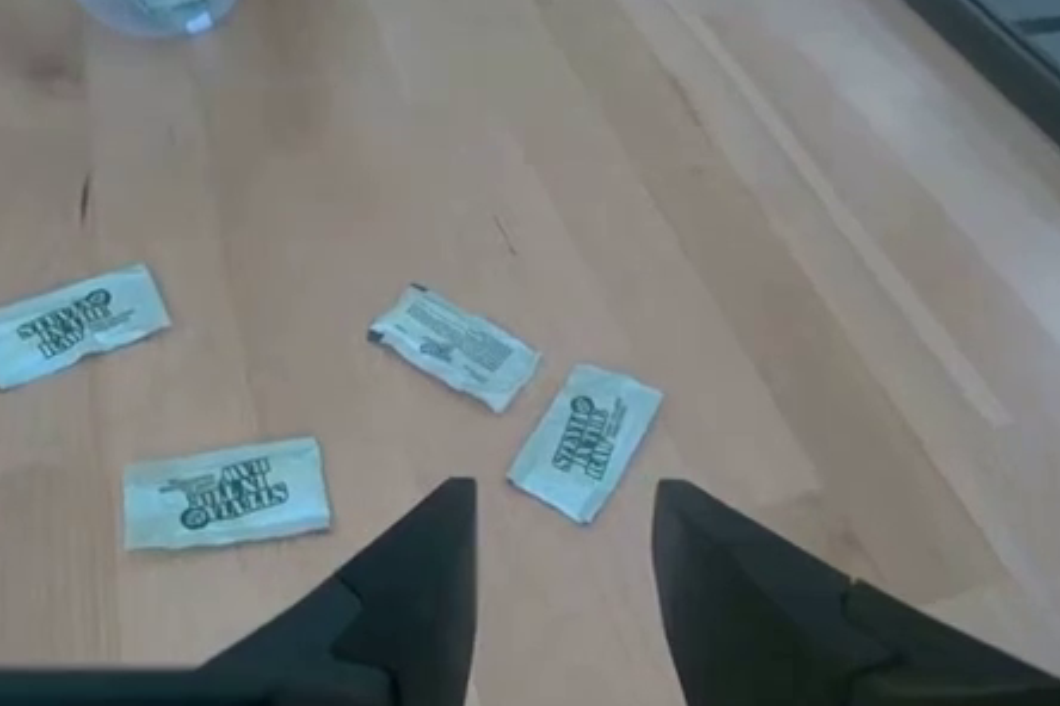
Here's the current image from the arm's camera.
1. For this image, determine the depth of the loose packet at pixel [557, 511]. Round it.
Estimated at 25 centimetres.
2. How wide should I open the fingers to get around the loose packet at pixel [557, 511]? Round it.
I'd say 3 centimetres.
